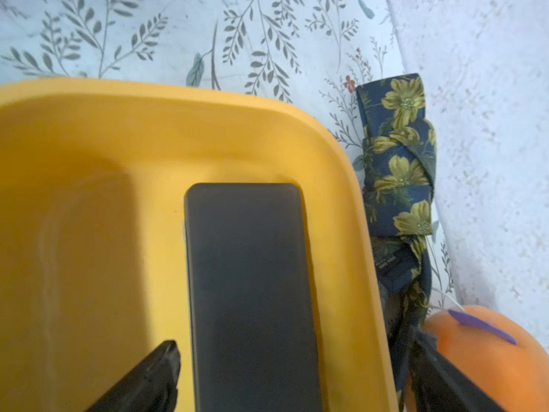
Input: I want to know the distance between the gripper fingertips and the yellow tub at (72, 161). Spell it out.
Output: one hundred twenty-eight millimetres
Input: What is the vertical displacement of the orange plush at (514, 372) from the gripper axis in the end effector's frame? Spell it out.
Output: fifty-nine millimetres down
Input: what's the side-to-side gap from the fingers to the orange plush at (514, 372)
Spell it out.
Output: one hundred thirty-two millimetres to the right
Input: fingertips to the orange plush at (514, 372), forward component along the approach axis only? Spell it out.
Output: thirty-three millimetres
